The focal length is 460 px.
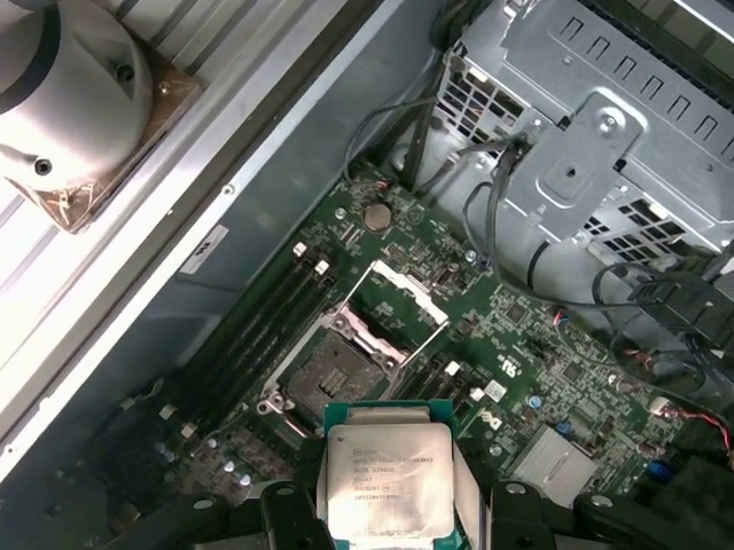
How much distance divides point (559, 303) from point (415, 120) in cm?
17.6

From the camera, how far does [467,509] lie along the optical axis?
0.424ft

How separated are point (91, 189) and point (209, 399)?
0.631ft

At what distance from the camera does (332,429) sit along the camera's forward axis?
15.6 centimetres

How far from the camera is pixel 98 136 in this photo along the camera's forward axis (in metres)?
0.331

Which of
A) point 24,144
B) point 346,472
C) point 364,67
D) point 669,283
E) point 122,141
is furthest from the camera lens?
point 122,141

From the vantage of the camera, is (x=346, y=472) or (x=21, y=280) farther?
(x=21, y=280)

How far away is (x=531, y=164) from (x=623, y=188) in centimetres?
5.8

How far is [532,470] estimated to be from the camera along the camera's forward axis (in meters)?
0.315

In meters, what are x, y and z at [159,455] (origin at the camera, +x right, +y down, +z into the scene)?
(-0.148, 0.127, 0.328)

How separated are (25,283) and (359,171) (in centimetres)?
28.7

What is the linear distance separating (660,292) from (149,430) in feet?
1.147

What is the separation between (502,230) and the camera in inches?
13.71

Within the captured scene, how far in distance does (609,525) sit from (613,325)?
0.261 meters

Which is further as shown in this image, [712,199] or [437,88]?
[437,88]

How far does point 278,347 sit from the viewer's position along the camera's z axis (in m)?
0.330

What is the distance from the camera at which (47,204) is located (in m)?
0.357

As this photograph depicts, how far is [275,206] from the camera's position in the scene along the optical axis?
27.3 centimetres

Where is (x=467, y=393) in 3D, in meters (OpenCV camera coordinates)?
(0.073, 0.081, 0.322)

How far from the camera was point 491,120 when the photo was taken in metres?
0.305

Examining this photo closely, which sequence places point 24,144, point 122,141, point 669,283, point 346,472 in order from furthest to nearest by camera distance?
point 122,141
point 24,144
point 669,283
point 346,472

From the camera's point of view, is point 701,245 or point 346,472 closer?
point 346,472

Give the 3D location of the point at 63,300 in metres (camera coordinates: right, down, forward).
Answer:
(-0.243, 0.017, 0.365)
